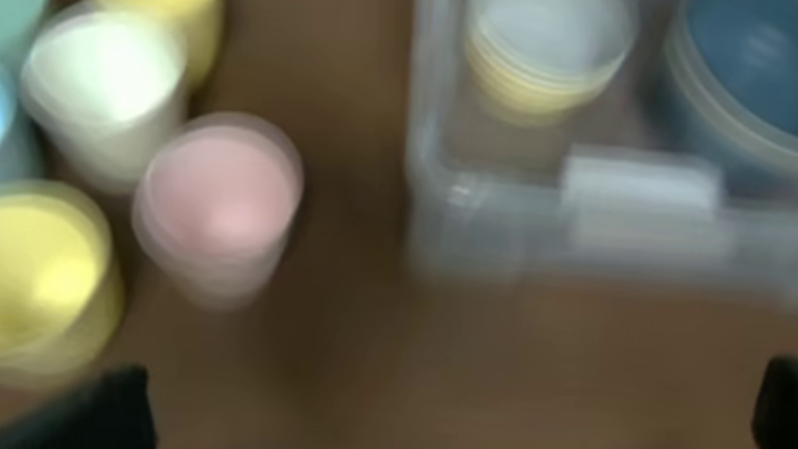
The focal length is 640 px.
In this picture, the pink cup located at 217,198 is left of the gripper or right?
left
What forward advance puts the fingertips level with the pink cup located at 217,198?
about 25.9 cm
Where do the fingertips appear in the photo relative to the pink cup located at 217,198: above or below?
below
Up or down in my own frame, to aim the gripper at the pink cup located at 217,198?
down
